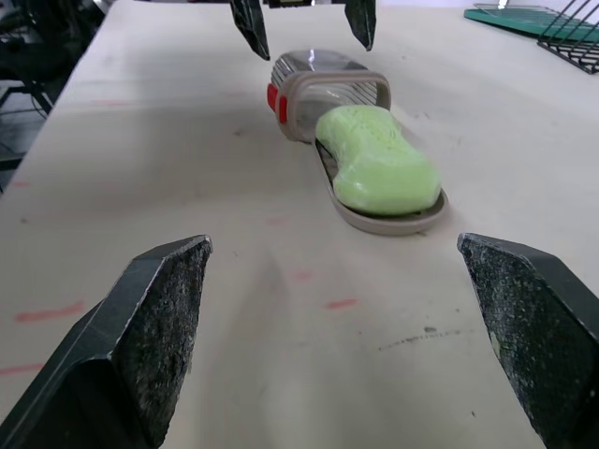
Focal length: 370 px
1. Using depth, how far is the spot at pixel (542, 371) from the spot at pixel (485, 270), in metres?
around 0.028 metres
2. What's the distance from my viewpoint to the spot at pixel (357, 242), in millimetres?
around 162 millimetres
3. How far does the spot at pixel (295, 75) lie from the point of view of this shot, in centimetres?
around 21.7 centimetres
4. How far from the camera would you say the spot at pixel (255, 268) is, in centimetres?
around 14.3 centimetres
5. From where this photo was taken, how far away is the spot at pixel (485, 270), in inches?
around 3.6 inches
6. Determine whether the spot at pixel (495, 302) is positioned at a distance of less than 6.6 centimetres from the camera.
no
